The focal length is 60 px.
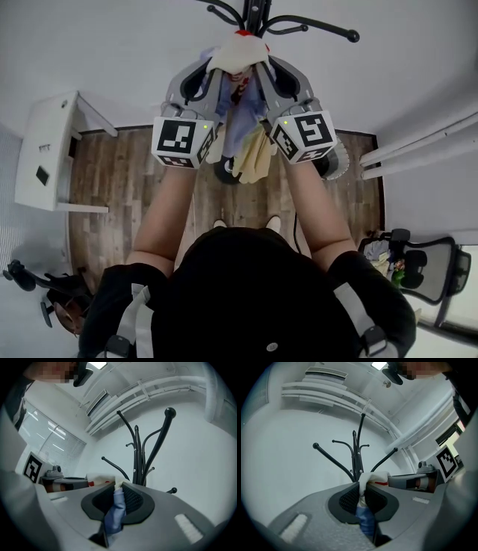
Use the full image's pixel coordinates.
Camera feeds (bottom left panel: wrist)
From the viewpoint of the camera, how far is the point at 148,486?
0.45 meters

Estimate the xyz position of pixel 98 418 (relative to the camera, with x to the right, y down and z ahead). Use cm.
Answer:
(-59.4, -98.5, 129.9)

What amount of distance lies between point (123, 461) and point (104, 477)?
67.0 cm

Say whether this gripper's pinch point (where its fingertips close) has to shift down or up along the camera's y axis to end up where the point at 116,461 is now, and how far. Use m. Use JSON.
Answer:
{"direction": "down", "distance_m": 0.052}

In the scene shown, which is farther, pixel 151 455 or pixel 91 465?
pixel 91 465

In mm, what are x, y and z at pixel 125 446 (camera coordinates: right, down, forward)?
(81, -136, 900)

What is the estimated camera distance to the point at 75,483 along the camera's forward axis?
0.10 meters

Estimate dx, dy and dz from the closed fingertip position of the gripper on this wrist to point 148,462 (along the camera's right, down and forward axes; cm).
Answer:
(8.3, -3.1, 3.7)

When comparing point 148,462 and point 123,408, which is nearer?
point 148,462

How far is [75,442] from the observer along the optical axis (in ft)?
4.65

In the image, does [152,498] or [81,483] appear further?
[81,483]

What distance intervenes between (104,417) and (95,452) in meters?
1.03

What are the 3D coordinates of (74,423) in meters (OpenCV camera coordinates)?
(-1.500, -1.062, 1.402)

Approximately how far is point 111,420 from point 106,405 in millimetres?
398

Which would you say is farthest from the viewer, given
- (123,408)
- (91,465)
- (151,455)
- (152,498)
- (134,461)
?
(91,465)

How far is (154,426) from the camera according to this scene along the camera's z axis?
71.3 centimetres

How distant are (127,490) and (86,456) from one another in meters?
1.85

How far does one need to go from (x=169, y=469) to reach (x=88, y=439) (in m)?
2.17

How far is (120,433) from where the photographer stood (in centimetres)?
122.1

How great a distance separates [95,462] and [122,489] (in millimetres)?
1311

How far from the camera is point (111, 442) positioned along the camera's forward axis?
125.6cm

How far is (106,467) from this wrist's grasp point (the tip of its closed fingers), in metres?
0.87

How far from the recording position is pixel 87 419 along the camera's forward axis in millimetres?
1777

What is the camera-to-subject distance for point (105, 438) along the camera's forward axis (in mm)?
1644

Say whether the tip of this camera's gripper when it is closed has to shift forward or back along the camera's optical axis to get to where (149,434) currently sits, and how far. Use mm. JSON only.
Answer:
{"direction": "forward", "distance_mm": 176}

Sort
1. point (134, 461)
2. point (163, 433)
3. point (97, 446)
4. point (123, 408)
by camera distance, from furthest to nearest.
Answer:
point (97, 446)
point (123, 408)
point (134, 461)
point (163, 433)

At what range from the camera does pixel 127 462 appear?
733mm
